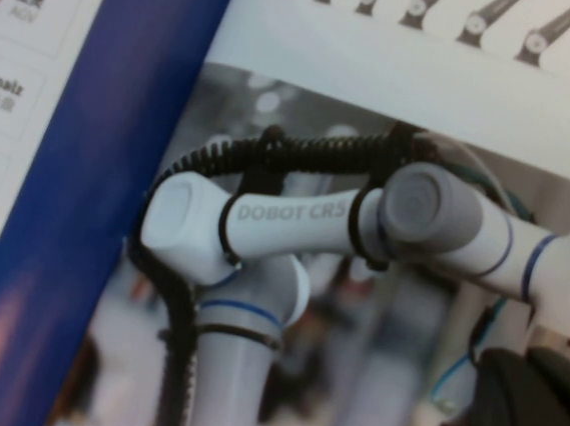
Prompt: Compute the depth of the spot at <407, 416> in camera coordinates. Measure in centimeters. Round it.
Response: 13 cm

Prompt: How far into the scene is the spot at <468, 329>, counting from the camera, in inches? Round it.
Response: 5 in

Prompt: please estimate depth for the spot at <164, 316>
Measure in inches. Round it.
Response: 6 in

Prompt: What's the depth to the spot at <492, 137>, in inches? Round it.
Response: 5 in

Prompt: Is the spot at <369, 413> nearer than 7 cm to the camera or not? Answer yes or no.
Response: no

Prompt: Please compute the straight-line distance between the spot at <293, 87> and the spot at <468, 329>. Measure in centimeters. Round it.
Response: 7 cm

